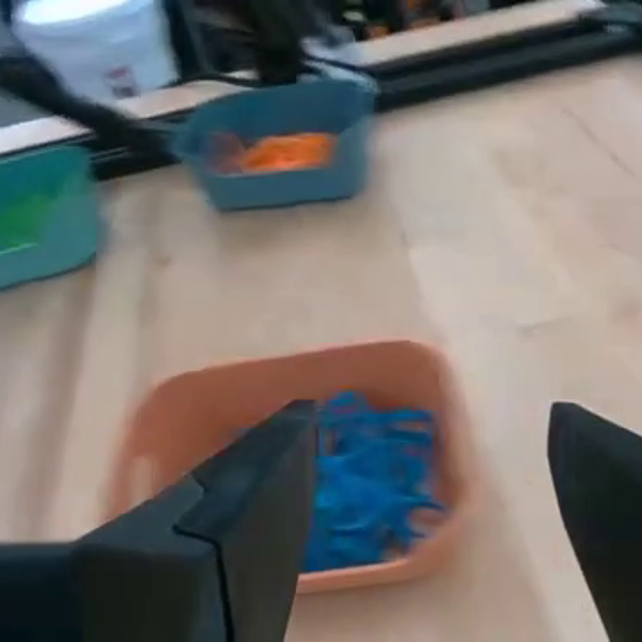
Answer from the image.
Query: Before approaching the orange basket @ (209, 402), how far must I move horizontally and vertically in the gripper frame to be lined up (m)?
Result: left 0.099 meters and down 0.086 meters
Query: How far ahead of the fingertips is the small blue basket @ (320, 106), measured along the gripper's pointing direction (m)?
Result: 0.436 meters
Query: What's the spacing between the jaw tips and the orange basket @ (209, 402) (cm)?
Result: 21.2 centimeters
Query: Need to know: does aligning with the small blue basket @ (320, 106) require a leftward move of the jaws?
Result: yes
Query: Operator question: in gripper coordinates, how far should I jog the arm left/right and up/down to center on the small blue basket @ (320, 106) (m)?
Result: left 0.066 meters and up 0.056 meters
